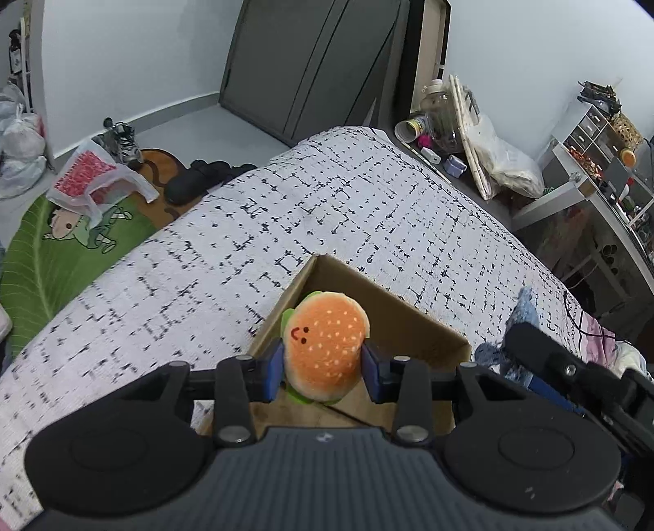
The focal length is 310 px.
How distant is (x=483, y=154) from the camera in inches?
25.41

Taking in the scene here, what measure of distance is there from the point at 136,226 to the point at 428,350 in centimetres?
84.4

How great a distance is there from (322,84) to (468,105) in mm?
613

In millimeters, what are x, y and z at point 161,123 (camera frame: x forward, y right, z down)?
(1073, -707, -650)

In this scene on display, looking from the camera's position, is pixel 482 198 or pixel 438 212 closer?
pixel 438 212

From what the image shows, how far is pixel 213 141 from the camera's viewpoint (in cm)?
113.3

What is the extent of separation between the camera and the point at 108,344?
207 mm

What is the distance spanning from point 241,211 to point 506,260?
0.451m

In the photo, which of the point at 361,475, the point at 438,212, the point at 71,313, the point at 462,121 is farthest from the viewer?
the point at 462,121

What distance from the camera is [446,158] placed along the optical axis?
0.708 m

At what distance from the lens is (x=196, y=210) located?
1.052ft

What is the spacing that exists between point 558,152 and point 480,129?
0.260 metres

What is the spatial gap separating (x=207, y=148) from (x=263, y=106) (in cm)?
34.5

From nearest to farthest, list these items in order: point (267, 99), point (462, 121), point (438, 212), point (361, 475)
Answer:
point (361, 475) → point (438, 212) → point (462, 121) → point (267, 99)

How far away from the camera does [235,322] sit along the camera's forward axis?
0.270 m

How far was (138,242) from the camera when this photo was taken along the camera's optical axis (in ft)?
2.439

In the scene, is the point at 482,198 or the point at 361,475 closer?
the point at 361,475

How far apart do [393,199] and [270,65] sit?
104.4cm

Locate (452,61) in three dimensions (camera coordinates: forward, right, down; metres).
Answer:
(0.750, 0.420, -0.691)

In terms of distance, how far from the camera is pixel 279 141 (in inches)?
50.31

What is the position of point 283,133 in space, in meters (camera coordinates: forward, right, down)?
(1.253, -0.182, -0.623)

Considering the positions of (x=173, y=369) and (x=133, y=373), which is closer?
(x=173, y=369)

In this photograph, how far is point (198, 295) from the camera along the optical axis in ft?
0.880
